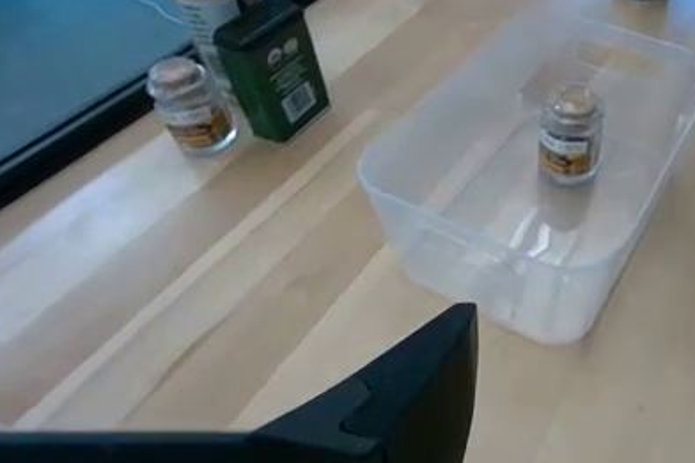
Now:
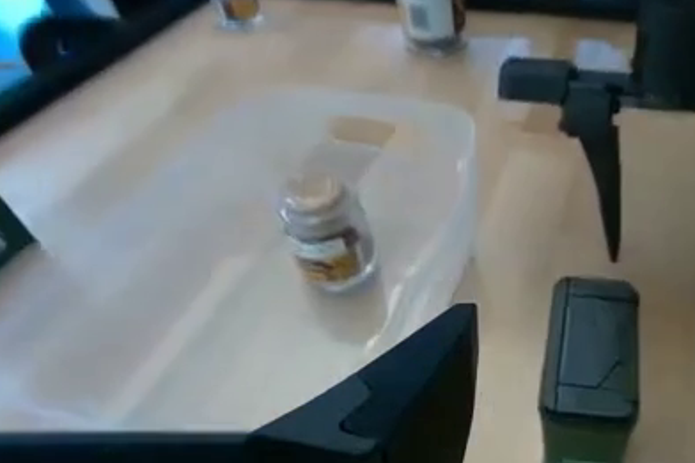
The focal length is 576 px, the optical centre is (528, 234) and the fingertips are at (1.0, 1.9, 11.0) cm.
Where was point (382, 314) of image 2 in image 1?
[588, 210]
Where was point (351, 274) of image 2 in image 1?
[582, 171]
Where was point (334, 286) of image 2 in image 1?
[564, 178]
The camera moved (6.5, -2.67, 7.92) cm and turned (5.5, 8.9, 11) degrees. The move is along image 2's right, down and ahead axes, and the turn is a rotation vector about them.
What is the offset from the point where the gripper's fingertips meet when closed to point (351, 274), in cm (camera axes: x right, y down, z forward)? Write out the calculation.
Match in image 1: (582, 171)
Lens distortion: small
Corrected for the turn = (582, 171) rotated by (-5.5, -8.9, -11) degrees = (485, 226)
Parallax in x = 485 - 351 = 134 px
Pixels from centre = 485 - 528 = -43 px
Depth = (focal length × move right - pixels from centre × move ahead) / parallax = (576 × 6.5 - (-43) × 7.92) / 134 = (3744 - (-340.56)) / 134 = 4084.56 / 134 = 30.5 cm
Right of the camera = (x - centre x) × depth / focal length = (351 - 528) × 30.5 / 576 = -9.4 cm
Down from the camera = (y - centre y) × depth / focal length = (274 - 234) × 30.5 / 576 = 2.1 cm
Offset = (right, down, depth) - fingertips = (-9.4, 2.1, 30.5) - (1.0, 1.9, 11.0) = (-10.4, 0.2, 19.5) cm
Between the fingers? no
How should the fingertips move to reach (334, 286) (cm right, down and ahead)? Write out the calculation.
Match in image 1: (564, 178)
Lens distortion: small
Corrected for the turn = (564, 178) rotated by (-5.5, -8.9, -11) degrees = (469, 236)
Parallax in x = 469 - 334 = 135 px
Pixels from centre = 469 - 528 = -59 px
Depth = (focal length × move right - pixels from centre × move ahead) / parallax = (576 × 6.5 - (-59) × 7.92) / 135 = (3744 - (-467.28)) / 135 = 4211.28 / 135 = 31.2 cm
Right of the camera = (x - centre x) × depth / focal length = (334 - 528) × 31.2 / 576 = -10.5 cm
Down from the camera = (y - centre y) × depth / focal length = (286 - 234) × 31.2 / 576 = 2.8 cm
Offset = (right, down, depth) - fingertips = (-10.5, 2.8, 31.2) - (1.0, 1.9, 11.0) = (-11.5, 0.9, 20.2) cm
Between the fingers? no
